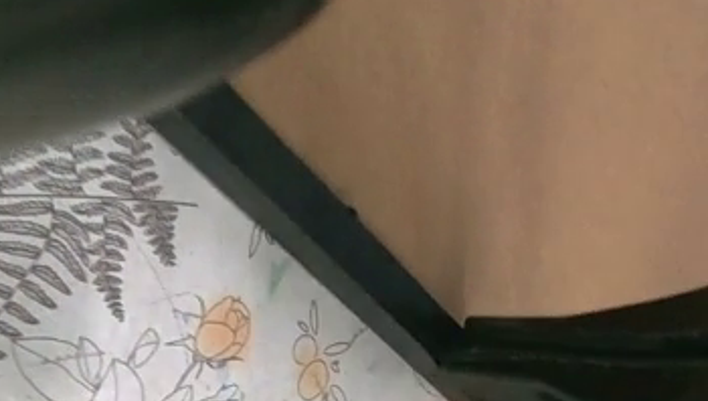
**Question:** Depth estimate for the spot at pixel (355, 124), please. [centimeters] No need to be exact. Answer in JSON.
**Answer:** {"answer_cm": 25}

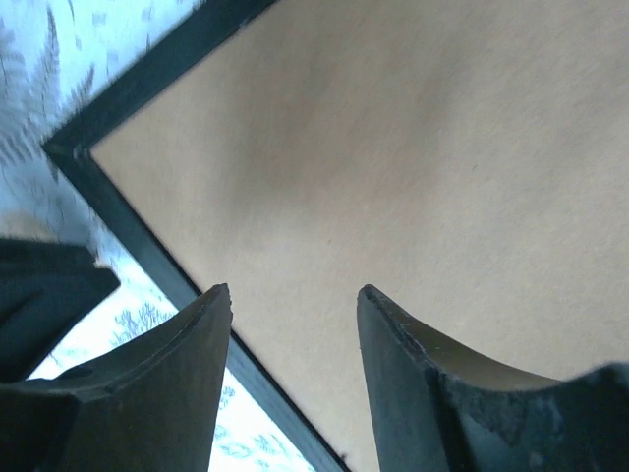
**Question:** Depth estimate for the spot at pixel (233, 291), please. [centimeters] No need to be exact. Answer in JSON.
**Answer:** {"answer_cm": 22}

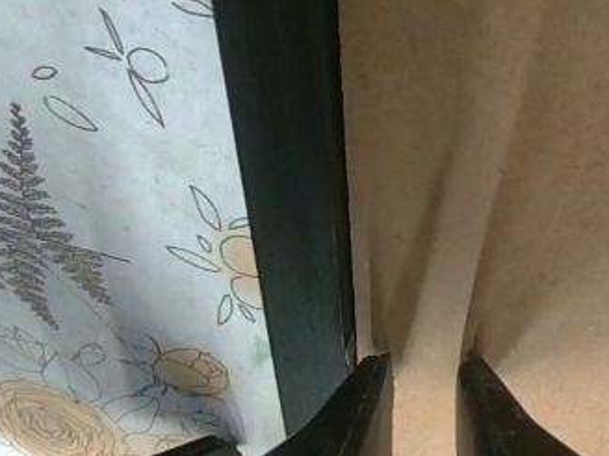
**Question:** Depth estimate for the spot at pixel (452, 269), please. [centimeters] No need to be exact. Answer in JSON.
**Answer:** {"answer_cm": 14}

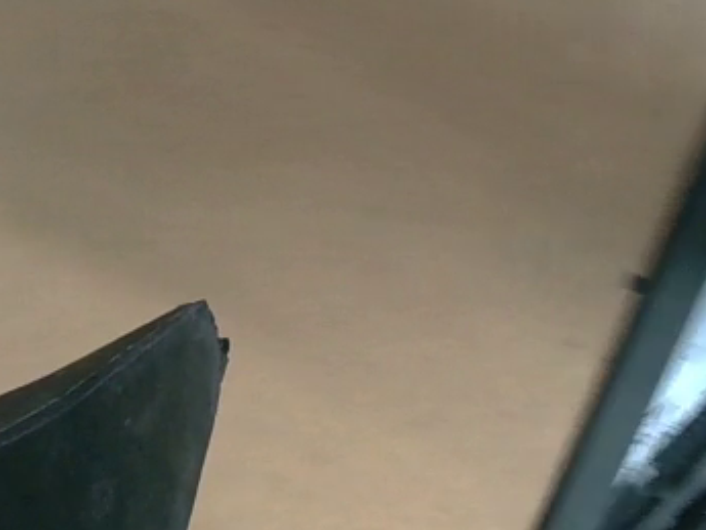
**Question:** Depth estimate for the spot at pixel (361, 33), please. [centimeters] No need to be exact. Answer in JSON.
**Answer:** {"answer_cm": 21}

